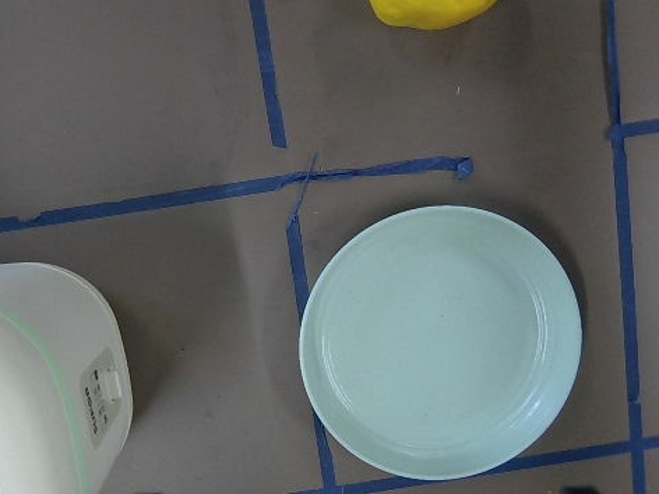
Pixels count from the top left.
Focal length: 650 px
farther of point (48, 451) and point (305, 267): point (305, 267)
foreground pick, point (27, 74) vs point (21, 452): point (21, 452)
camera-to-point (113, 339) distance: 42.3 centimeters
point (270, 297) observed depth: 46.9 centimeters
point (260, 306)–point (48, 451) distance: 19.6 centimeters
